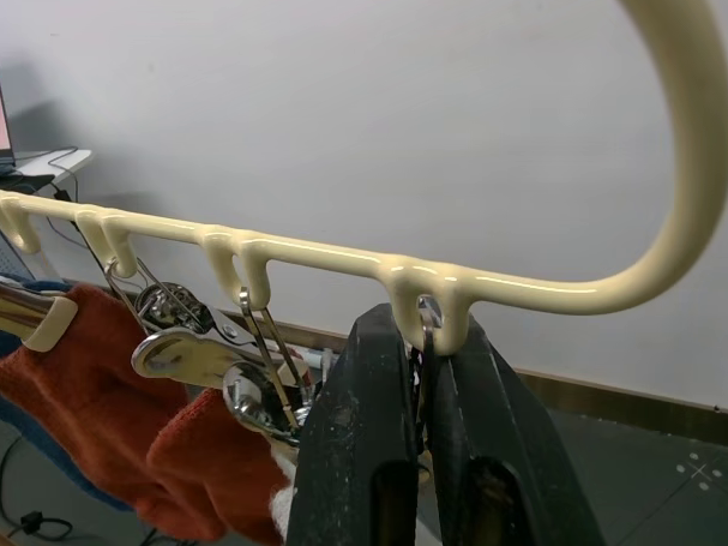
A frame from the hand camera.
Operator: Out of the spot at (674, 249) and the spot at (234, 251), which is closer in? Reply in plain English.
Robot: The spot at (674, 249), it seems.
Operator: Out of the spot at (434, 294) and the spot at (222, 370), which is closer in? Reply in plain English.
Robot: The spot at (434, 294), it seems.
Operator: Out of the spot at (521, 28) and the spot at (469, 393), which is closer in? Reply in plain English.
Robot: The spot at (469, 393), it seems.
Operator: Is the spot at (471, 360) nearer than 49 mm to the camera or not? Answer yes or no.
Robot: no
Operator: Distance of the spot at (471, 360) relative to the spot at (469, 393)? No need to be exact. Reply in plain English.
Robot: I get 7 mm.
